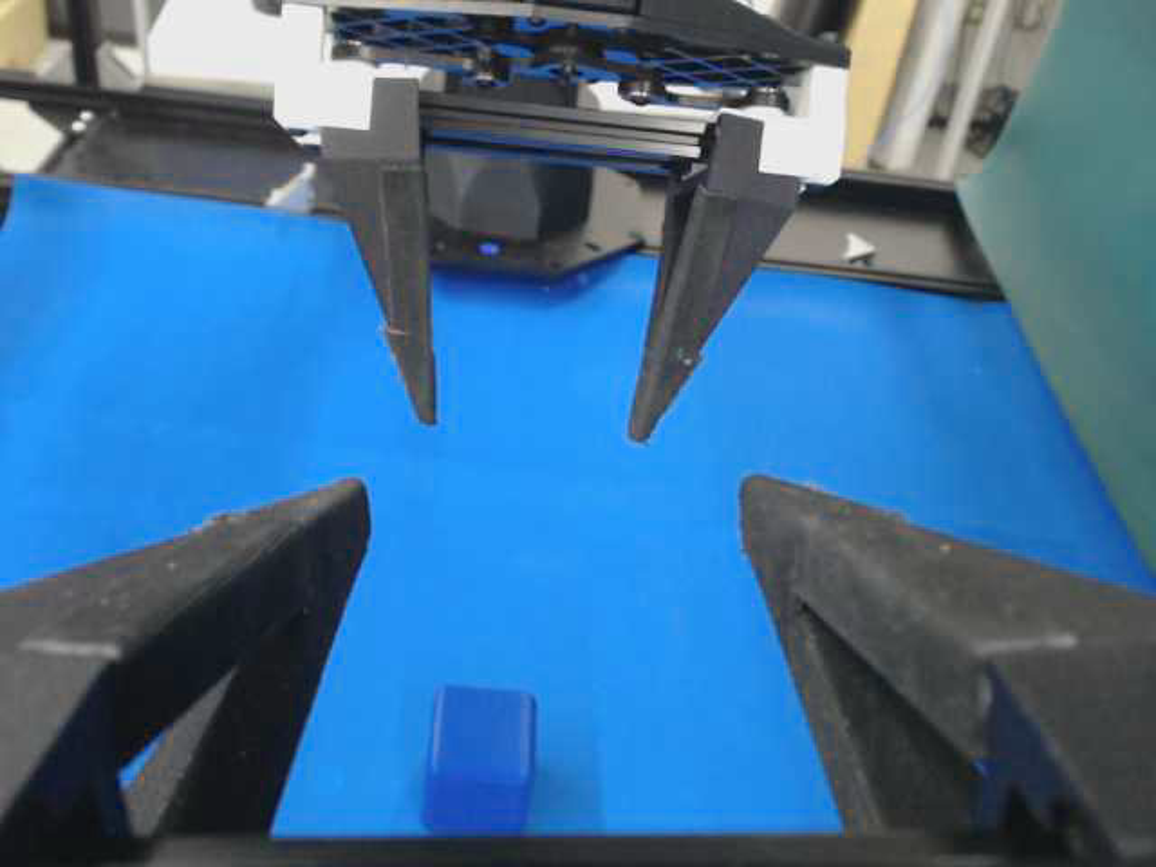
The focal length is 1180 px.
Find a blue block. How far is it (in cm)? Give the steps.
Position in the image: (479, 755)
Edges: (427, 758), (535, 767)
Size in the image = sqrt((535 - 427)**2 + (767 - 758)**2) = 108 px
Real size ~ 3.8 cm
Depth = focal length * real size / size in the image = 1180 * 3.8 / 108 = 41.5 cm
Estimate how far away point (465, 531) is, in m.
0.564
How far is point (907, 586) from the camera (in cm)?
10.3
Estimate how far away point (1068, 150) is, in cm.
79.8
